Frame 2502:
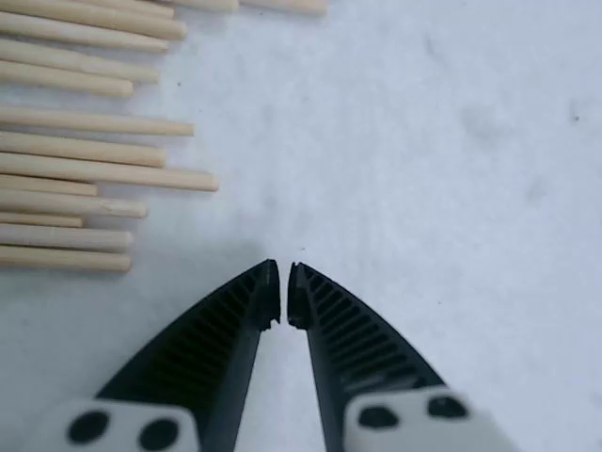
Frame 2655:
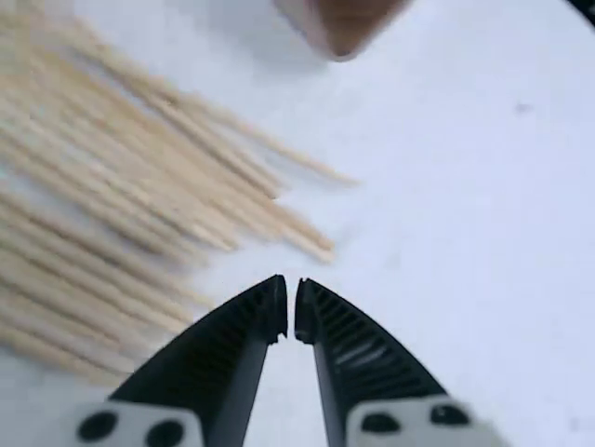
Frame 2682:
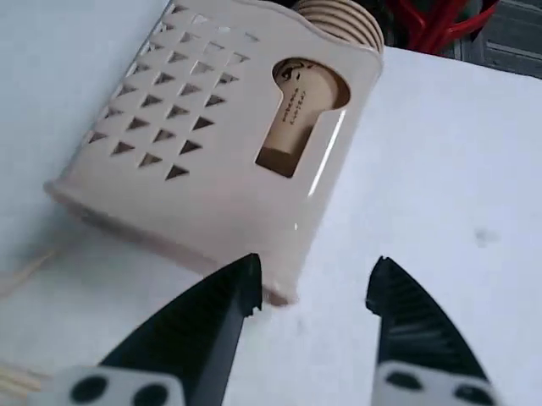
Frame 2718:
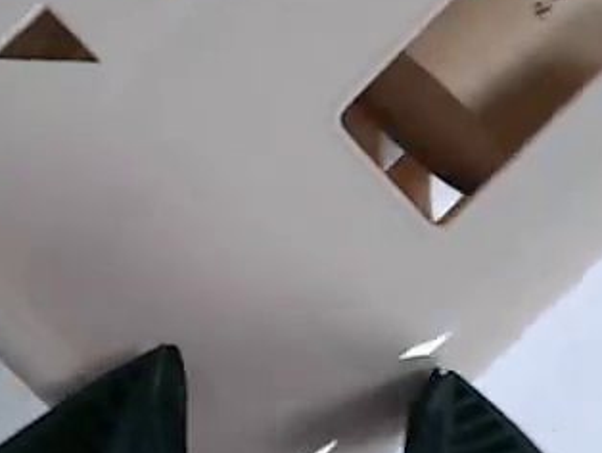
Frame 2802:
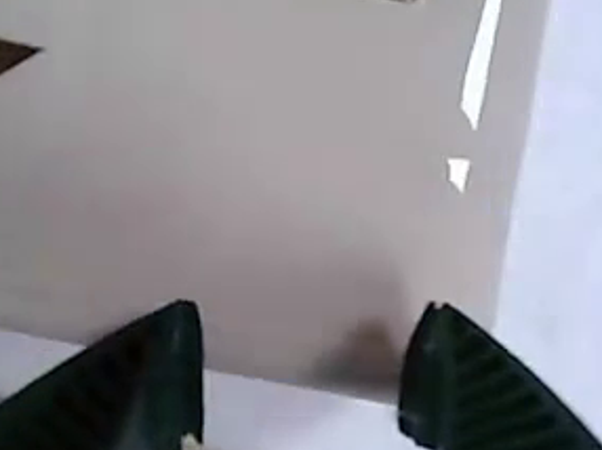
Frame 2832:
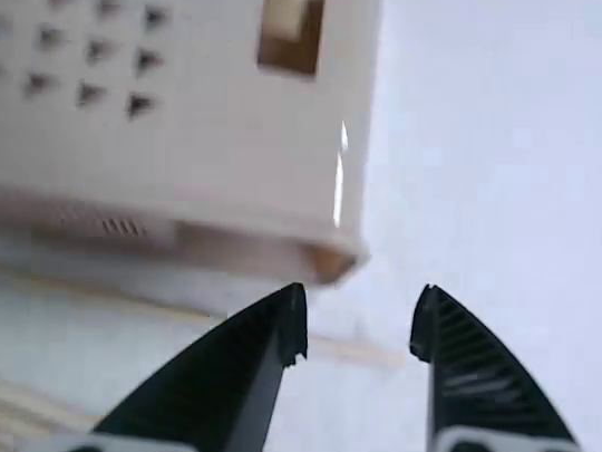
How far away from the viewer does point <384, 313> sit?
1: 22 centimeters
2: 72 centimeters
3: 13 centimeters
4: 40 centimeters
1
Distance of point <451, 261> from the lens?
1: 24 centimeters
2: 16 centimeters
1
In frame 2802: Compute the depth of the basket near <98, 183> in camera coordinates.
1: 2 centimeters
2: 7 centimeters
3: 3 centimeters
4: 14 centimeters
4
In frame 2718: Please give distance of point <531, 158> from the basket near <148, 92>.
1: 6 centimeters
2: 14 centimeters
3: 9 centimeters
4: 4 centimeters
1
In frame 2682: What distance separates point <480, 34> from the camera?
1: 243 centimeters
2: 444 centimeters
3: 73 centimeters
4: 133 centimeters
4
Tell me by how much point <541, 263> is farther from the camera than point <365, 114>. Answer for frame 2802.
5 centimeters
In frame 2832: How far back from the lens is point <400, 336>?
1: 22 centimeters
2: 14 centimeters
1
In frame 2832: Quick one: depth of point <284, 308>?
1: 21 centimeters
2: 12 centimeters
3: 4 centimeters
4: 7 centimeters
2
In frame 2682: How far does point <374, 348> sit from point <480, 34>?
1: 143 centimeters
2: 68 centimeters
1
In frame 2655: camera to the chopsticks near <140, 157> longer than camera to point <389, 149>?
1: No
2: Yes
1
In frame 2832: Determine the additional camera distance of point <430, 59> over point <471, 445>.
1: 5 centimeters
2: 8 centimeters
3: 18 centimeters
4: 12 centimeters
3
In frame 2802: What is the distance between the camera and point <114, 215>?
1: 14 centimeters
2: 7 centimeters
1
